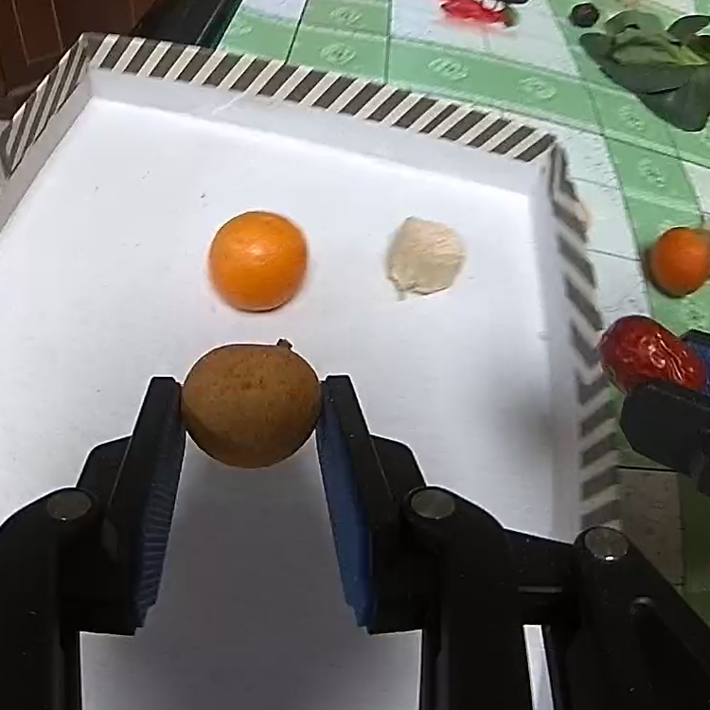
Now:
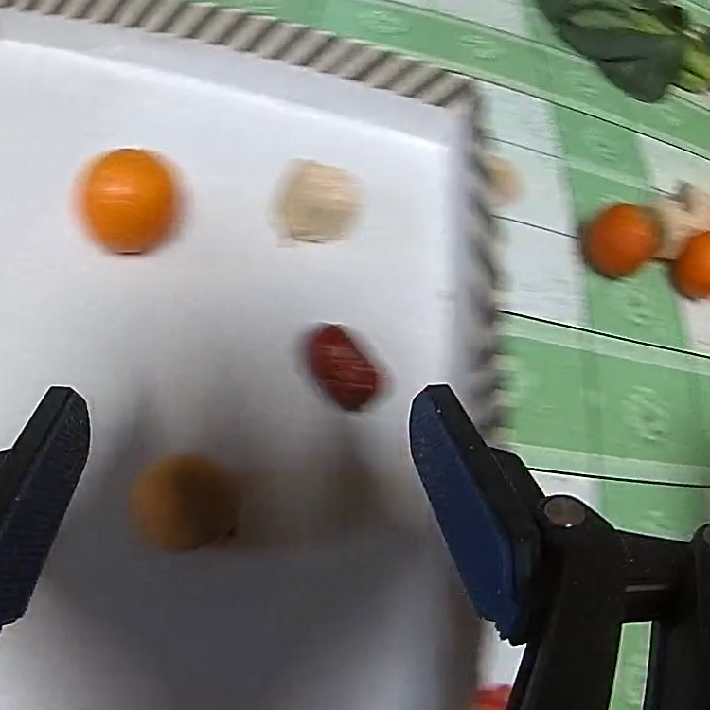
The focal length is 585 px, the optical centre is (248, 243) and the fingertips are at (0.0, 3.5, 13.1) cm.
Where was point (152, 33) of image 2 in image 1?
[255, 96]
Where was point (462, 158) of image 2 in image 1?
[550, 208]
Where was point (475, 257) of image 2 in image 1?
[572, 298]
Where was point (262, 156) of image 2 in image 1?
[370, 213]
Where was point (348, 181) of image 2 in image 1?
[452, 235]
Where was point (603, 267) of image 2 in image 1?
[666, 286]
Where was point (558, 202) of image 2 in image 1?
[620, 229]
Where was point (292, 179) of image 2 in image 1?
[402, 235]
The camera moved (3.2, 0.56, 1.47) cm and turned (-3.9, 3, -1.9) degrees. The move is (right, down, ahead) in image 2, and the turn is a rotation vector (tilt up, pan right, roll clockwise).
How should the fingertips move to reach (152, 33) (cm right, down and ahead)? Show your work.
In image 1: (255, 96)
Lens distortion: small
With the camera's turn undone = (255, 96) rotated by (3.9, -3, 1.9) degrees = (230, 53)
Shift in x = 230 − 152 = 78 px
Pixels from centre = 230 − 248 = -18 px
Depth = (focal length × move right − pixels from centre × move ahead) / shift = (585 × 3.2 − (-18) × 1.47) / 78 = (1872 − (-26.46)) / 78 = 1898.46 / 78 = 24.3 cm
Right of the camera ≈ -4.2 cm
Down from the camera ≈ -9.3 cm
Offset = (right, down, depth) − fingertips = (-4.2, -9.3, 24.3) − (0.0, 3.5, 13.1) = (-4.2, -12.8, 11.2) cm
If I closed now, would that point be between the fingertips? no
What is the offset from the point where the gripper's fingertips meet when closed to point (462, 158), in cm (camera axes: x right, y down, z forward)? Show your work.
In image 1: (550, 208)
Lens distortion: too large to triangulate
Depth ≈ 22.1 cm
Right of the camera ≈ 8.6 cm
Down from the camera ≈ -3.4 cm
Offset = (right, down, depth) − fingertips = (8.6, -3.4, 22.1) − (0.0, 3.5, 13.1) = (8.6, -6.9, 9.0) cm
If I closed now, would that point be between the fingertips? no
